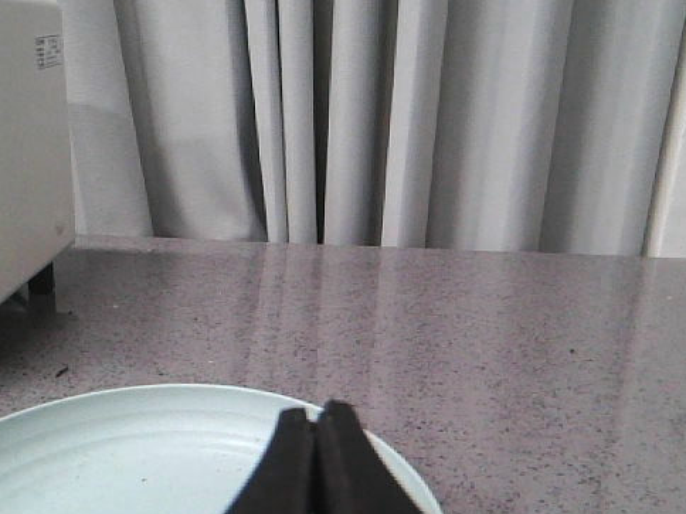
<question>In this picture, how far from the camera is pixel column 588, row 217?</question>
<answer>Around 707 millimetres.</answer>
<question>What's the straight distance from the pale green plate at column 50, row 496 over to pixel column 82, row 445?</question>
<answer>About 31 millimetres, straight-line.</answer>
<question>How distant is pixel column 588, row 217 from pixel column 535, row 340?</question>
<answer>The distance is about 281 millimetres.</answer>
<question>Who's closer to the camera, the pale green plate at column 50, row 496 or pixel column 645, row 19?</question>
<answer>The pale green plate at column 50, row 496 is the nearer one.</answer>
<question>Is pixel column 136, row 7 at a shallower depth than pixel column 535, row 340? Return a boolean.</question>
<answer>false</answer>
